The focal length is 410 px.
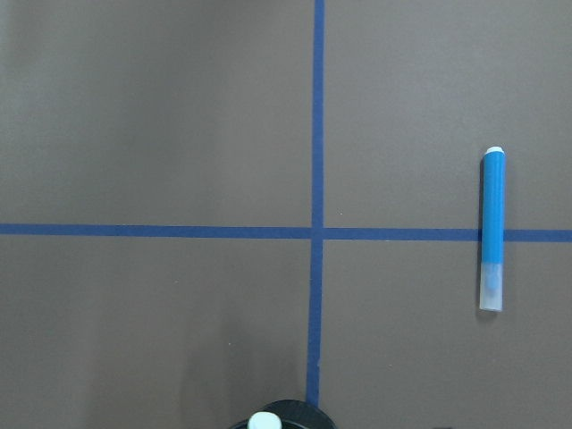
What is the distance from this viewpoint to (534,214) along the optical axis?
336 mm

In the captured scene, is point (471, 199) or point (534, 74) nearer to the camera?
point (471, 199)

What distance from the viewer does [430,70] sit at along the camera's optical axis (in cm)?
38.2

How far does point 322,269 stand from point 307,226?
39mm

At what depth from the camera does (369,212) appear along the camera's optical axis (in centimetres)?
35.1

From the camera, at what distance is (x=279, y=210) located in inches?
14.18

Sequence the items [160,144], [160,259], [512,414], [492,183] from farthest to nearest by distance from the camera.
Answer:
[160,144] → [160,259] → [492,183] → [512,414]

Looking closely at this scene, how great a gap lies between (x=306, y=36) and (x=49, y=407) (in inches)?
15.75

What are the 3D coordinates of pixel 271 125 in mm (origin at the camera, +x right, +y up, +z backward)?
(-14, 84, -384)

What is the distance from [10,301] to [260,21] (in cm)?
35.3

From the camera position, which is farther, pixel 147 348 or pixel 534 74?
pixel 534 74

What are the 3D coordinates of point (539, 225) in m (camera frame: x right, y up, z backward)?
(0.204, -0.008, -0.333)

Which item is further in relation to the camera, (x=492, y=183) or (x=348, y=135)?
(x=348, y=135)

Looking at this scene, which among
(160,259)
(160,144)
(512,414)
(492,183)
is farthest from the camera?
(160,144)

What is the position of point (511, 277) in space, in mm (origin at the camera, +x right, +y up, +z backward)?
(177, -48, -324)

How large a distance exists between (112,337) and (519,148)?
37.8cm

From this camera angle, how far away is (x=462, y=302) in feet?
1.060

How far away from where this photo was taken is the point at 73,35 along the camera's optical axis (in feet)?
1.444

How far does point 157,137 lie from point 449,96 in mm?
271

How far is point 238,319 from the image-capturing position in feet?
1.109

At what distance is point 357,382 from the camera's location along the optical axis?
31.5 cm

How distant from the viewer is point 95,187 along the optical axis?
0.387m

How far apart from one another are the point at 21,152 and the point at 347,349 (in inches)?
14.13
